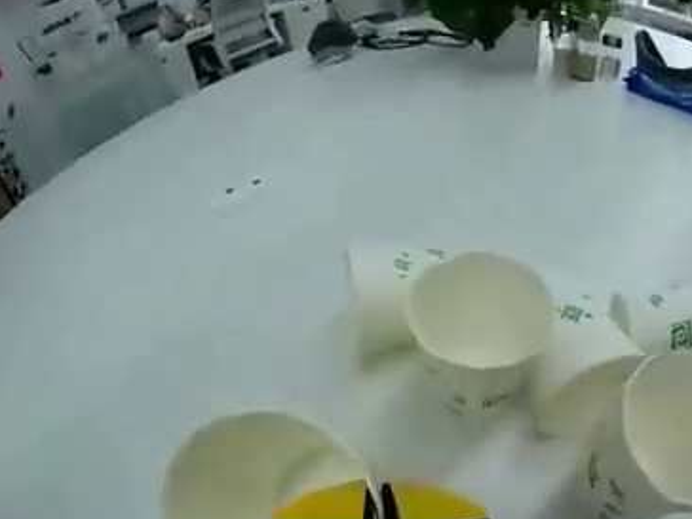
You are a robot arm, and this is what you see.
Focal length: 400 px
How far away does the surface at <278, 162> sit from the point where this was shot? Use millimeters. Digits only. 505
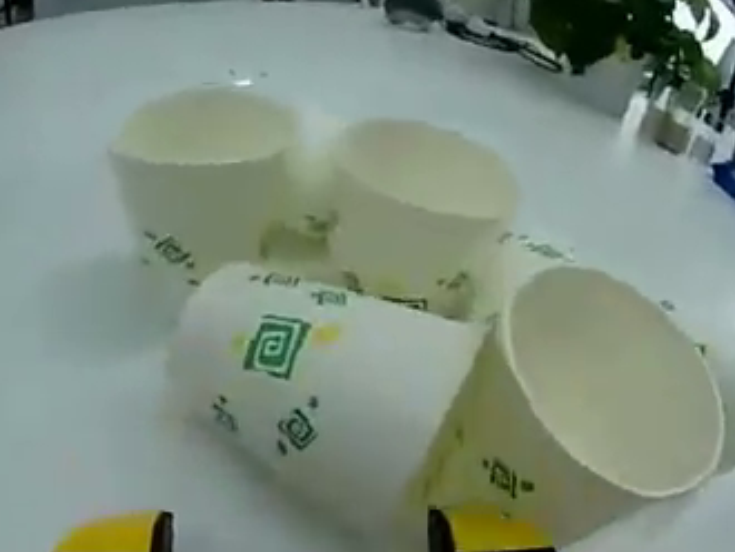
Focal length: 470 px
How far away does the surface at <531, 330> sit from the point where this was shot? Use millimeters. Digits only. 135
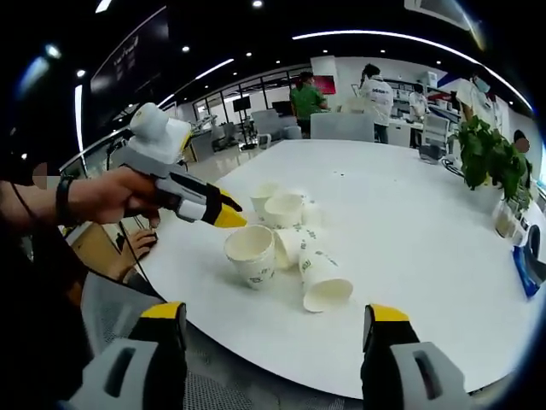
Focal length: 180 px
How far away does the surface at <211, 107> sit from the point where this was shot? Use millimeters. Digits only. 4551
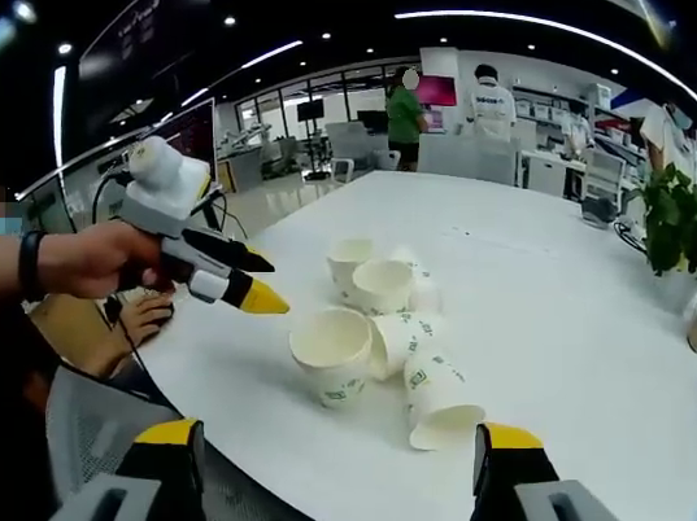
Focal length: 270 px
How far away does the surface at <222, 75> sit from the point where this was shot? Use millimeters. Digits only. 3690
